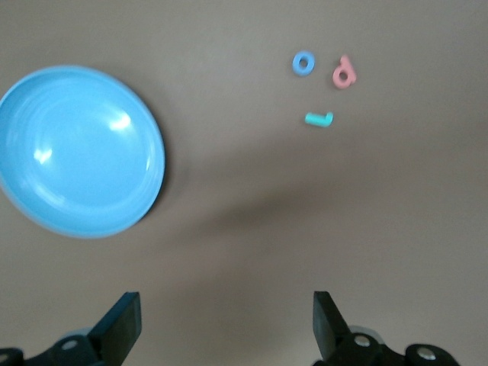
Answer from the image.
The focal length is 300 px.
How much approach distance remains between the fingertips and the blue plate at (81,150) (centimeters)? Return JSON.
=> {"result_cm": 20.4}
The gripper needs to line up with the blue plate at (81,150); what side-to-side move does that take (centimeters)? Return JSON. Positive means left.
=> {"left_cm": 19.2}
